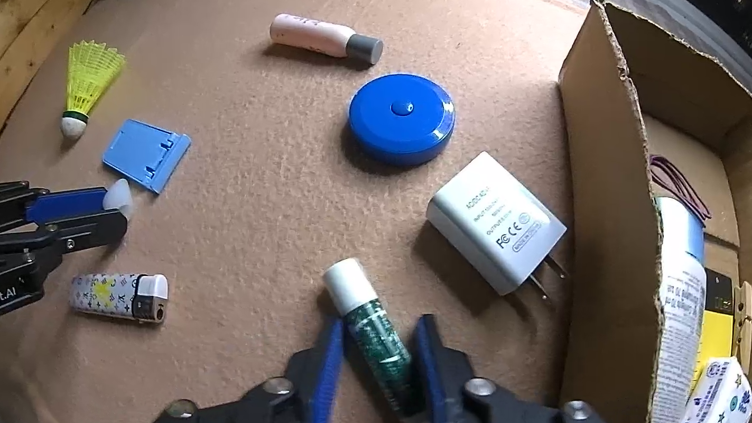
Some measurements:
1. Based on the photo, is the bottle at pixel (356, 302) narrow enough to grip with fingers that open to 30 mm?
yes
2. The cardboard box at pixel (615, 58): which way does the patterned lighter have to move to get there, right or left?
right
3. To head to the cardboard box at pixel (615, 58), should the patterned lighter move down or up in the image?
up
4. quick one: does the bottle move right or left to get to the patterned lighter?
left
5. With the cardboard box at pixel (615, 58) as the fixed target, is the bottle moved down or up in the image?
up
